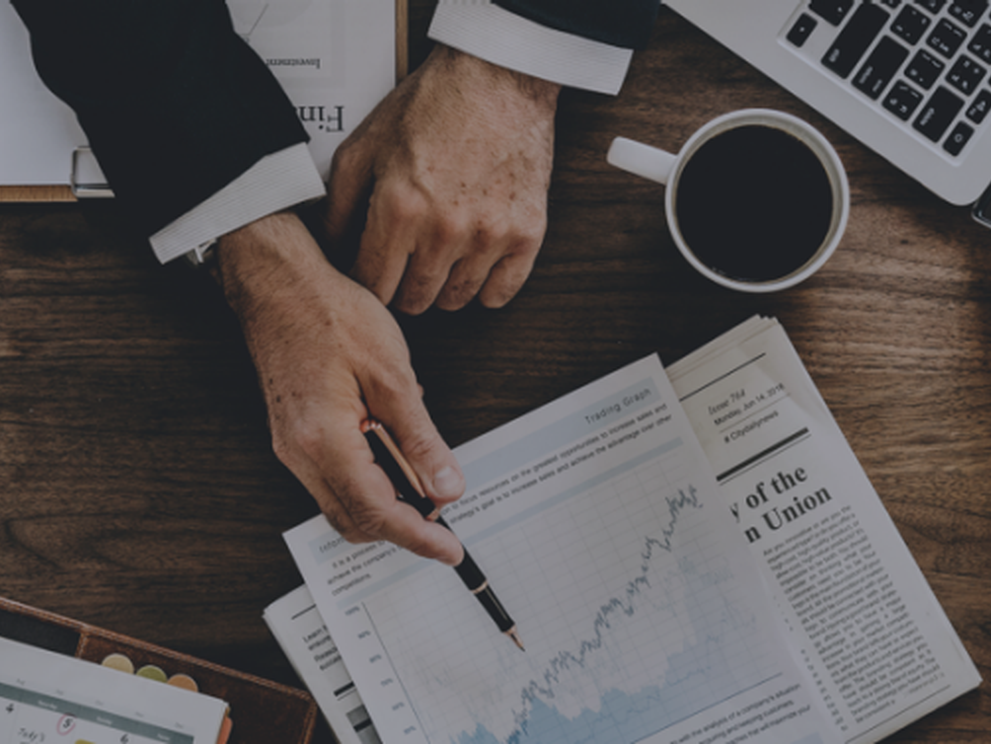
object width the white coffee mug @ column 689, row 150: 7.9 centimetres
